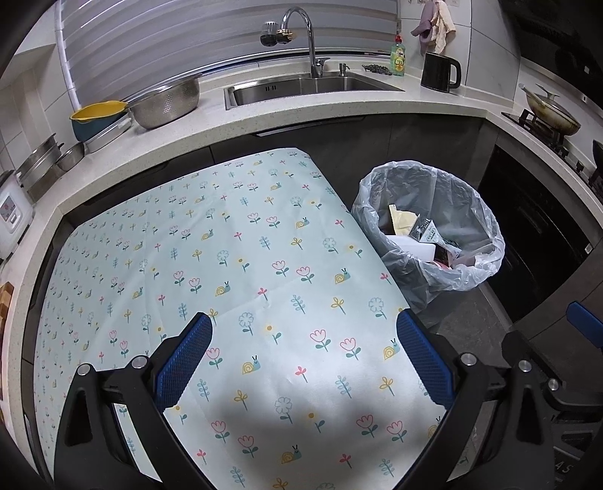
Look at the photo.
What is the distance between the camera and the point at (372, 61)?
[1] 267 millimeters
[2] 483 millimeters
[3] 875 millimeters
[3] 875 millimeters
So how far away from us is the point at (159, 92) in this picture?
[1] 446 millimeters
[2] 845 millimeters
[3] 1600 millimeters
[4] 3032 millimeters
[1] 446 millimeters
Report the depth value at the point at (213, 125).
[1] 445 millimeters
[2] 663 millimeters
[1] 445 millimeters
